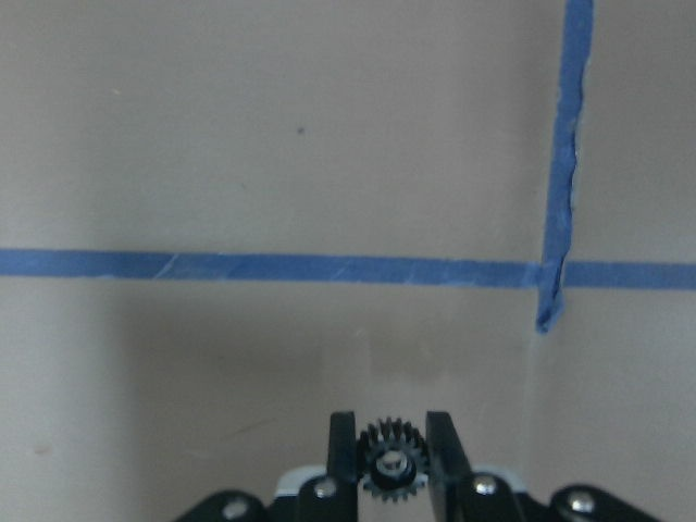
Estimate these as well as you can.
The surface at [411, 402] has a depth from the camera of 191 mm.
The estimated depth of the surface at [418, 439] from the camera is 139 mm.
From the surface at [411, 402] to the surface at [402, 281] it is 47 mm.
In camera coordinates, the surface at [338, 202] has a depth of 178 mm.
